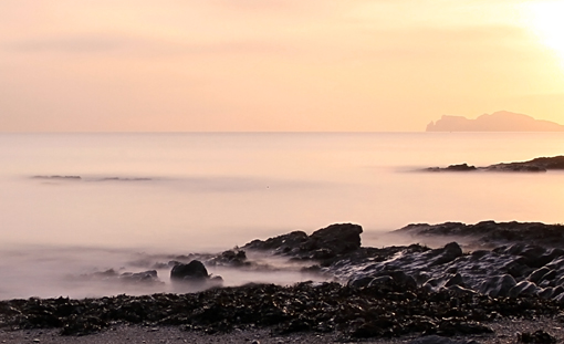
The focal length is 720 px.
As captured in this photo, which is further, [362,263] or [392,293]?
[362,263]

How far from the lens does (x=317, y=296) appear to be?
14681 mm

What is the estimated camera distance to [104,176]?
3064 inches

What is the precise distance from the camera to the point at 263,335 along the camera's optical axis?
1117cm

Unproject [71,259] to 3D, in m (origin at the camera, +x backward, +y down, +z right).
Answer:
(-25.96, 3.20, -7.71)

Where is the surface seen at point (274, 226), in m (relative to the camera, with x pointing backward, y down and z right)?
(-35.62, 2.68, -0.38)

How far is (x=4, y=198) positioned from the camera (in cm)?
5131

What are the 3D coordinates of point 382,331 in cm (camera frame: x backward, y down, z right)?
(-1097, 240, 149)

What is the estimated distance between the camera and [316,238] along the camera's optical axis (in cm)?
2476

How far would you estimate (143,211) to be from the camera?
4246 centimetres

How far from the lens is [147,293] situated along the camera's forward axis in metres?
18.5

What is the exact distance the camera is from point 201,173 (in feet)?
260

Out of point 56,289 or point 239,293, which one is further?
point 56,289

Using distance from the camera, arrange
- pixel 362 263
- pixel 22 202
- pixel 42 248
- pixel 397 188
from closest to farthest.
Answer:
1. pixel 362 263
2. pixel 42 248
3. pixel 22 202
4. pixel 397 188

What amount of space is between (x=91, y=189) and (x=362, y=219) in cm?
3096

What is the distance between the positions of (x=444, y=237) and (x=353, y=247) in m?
6.19

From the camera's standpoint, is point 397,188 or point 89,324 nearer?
point 89,324

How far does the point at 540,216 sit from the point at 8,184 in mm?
46944

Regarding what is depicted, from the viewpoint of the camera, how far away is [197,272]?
20238 millimetres

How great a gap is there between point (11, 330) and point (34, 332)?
0.54m

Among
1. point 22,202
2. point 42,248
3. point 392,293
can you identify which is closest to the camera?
point 392,293

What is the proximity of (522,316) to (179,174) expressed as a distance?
68.2 metres

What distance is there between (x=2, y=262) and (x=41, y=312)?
13.6 m
